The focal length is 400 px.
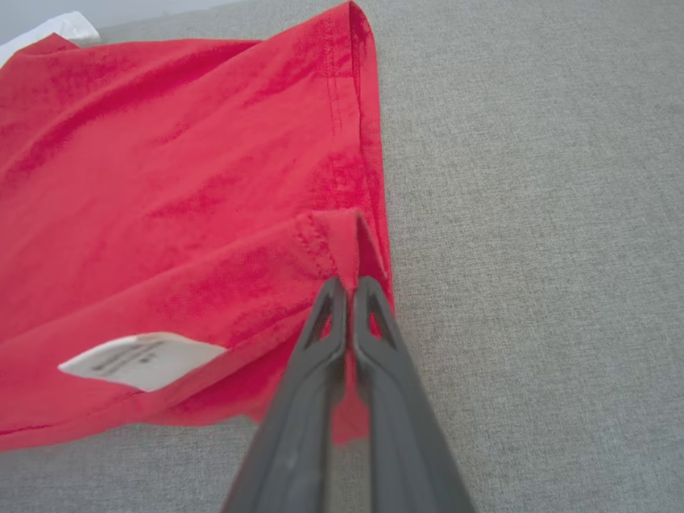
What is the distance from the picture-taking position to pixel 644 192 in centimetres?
19.4

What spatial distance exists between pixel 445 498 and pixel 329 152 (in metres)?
0.19

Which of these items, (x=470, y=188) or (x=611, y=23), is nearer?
(x=470, y=188)

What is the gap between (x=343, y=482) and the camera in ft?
0.52

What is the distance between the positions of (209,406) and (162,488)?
41 mm

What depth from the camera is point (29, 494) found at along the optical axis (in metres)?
0.18

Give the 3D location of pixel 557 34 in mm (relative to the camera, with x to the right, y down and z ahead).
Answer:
(153, -158, 265)

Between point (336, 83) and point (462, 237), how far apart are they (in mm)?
131

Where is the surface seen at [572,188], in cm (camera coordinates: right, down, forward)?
(12.0, -3.5, 19.8)

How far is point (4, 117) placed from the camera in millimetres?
254

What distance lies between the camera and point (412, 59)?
0.26 metres

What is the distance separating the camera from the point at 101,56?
10.40 inches

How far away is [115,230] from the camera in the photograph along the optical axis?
21.3 centimetres

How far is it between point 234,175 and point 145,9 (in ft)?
1.48

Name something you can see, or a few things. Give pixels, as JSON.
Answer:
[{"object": "white care label", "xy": [143, 358]}]

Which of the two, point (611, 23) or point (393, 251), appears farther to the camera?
point (611, 23)

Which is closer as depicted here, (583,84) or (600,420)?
(600,420)

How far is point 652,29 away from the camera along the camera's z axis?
26.3 centimetres
